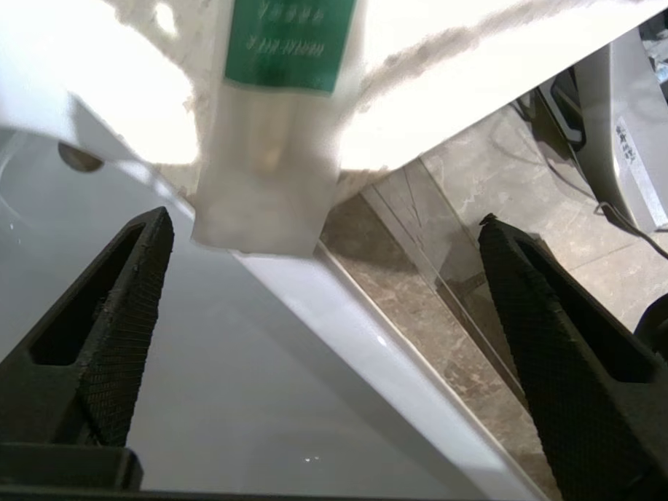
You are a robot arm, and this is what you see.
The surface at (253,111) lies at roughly 127 millimetres from the camera.
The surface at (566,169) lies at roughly 1121 millimetres from the camera.
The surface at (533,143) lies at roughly 1084 millimetres from the camera.
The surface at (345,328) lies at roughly 516 millimetres from the camera.
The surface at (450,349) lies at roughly 567 millimetres from the camera.
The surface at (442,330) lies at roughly 551 millimetres from the camera.
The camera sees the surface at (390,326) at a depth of 533 millimetres.
